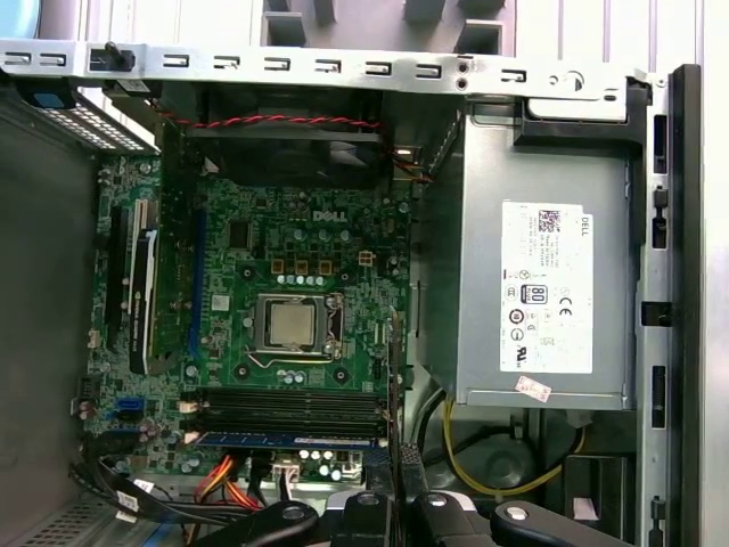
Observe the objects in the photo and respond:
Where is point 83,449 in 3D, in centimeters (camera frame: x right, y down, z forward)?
(-19.7, 12.1, 31.7)

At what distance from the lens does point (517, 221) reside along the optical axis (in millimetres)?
209

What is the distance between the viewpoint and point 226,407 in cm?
33.6

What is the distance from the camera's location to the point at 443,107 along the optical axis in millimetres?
218

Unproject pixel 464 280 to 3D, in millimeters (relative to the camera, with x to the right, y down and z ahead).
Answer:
(47, 1, 208)

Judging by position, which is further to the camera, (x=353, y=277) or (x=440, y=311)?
(x=353, y=277)

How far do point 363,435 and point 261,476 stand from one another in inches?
3.07

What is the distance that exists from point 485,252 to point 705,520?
0.466ft

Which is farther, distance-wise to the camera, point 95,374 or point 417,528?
point 95,374

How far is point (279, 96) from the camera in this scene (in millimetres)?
206

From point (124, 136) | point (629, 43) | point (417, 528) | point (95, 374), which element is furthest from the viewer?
point (629, 43)

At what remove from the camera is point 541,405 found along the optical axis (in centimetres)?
20.4

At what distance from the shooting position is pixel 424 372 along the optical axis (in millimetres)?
355

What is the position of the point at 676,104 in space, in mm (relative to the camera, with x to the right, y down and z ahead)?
(141, -78, 201)

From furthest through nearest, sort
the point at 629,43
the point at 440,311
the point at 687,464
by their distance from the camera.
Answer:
the point at 629,43
the point at 440,311
the point at 687,464

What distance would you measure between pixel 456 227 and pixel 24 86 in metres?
0.219

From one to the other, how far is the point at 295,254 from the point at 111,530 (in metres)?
0.222

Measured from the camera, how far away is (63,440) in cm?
32.0

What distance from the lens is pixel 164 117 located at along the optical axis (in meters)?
0.271

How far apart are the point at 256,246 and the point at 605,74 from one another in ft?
0.812

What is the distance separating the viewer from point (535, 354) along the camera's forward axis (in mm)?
205

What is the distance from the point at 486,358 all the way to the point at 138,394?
0.881 feet

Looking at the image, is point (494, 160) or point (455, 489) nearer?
point (494, 160)
